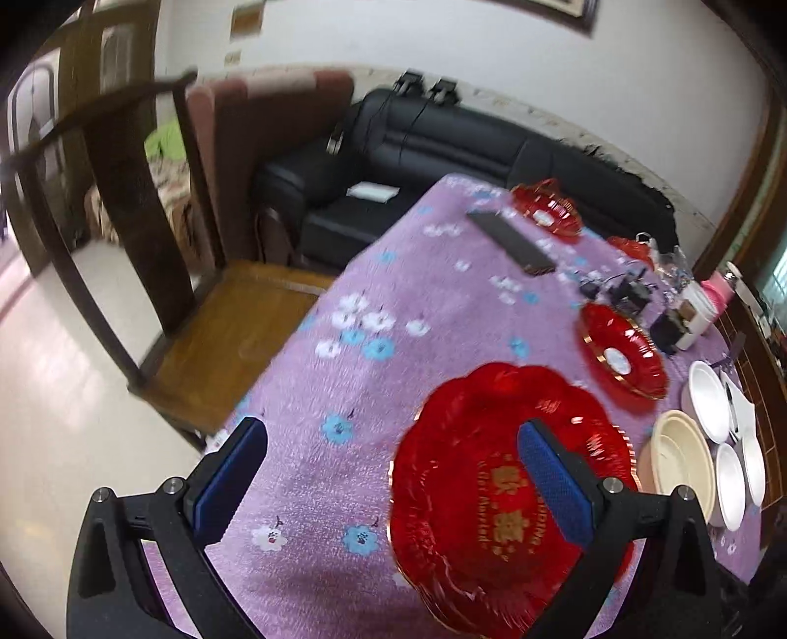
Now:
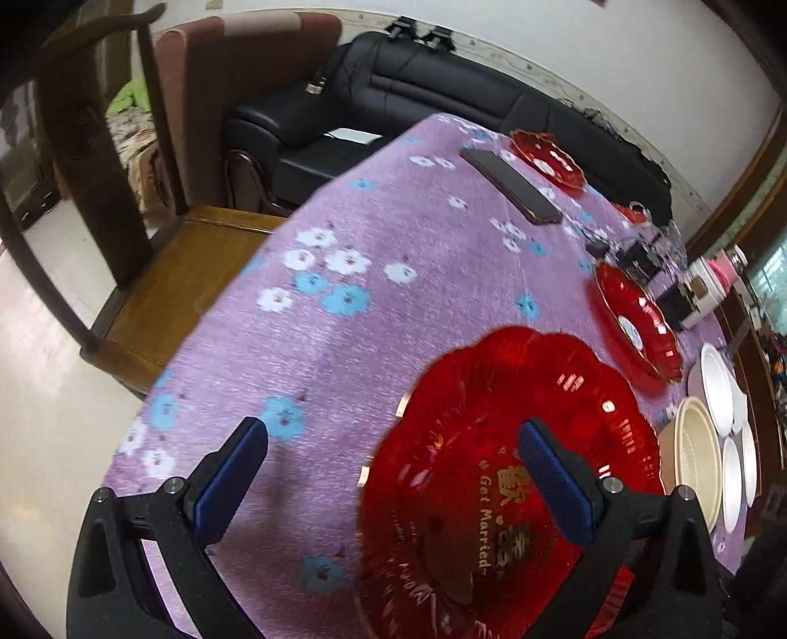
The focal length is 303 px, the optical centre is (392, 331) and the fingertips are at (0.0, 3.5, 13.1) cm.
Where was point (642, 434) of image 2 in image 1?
[614, 445]
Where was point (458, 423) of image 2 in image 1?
[458, 433]
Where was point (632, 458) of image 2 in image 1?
[603, 465]
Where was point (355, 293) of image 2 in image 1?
[385, 344]
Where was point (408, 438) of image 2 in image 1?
[420, 442]
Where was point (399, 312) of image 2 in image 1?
[417, 357]
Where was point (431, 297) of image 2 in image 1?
[441, 344]
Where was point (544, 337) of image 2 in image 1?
[521, 369]
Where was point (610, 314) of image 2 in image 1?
[594, 347]
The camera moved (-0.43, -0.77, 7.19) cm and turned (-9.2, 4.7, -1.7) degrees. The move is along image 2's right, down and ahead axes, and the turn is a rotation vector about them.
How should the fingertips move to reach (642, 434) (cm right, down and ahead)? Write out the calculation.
In image 1: (614, 445)
Lens distortion: too large to triangulate
Depth by eye ≈ 14.0 cm
Right of the camera ≈ 16.4 cm
Down from the camera ≈ 6.8 cm
From the fingertips = (right, down, depth) - fingertips = (16.4, 6.8, 14.0) - (0.0, 3.5, 13.1) = (16.4, 3.3, 0.9) cm
Between the fingers? no
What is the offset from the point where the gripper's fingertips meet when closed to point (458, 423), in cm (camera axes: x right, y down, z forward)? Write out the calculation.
In image 1: (458, 433)
Lens distortion: too large to triangulate
Depth by eye ≈ 15.4 cm
Right of the camera ≈ 3.5 cm
Down from the camera ≈ 4.9 cm
From the fingertips = (right, down, depth) - fingertips = (3.5, 4.9, 15.4) - (0.0, 3.5, 13.1) = (3.5, 1.4, 2.3) cm
Between the fingers? no
